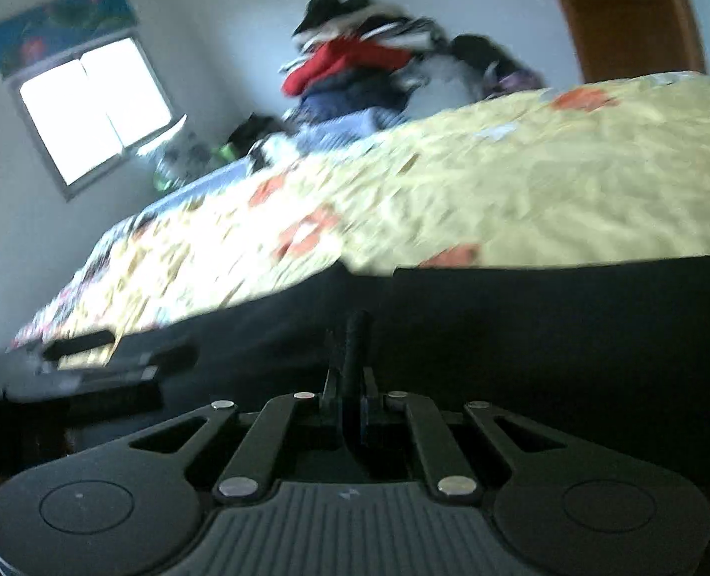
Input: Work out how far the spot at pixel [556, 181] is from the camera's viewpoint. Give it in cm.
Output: 26.8cm
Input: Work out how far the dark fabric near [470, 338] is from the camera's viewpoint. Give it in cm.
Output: 18.0cm
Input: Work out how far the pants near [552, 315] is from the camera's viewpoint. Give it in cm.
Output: 16.6cm
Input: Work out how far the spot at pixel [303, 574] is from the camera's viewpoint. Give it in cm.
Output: 3.7cm
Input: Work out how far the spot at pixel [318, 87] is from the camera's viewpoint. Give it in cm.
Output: 168.7cm
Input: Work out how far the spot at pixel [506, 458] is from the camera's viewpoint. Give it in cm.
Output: 6.2cm
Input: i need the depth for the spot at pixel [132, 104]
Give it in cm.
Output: 207.1cm
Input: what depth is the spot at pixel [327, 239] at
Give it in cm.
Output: 37.0cm
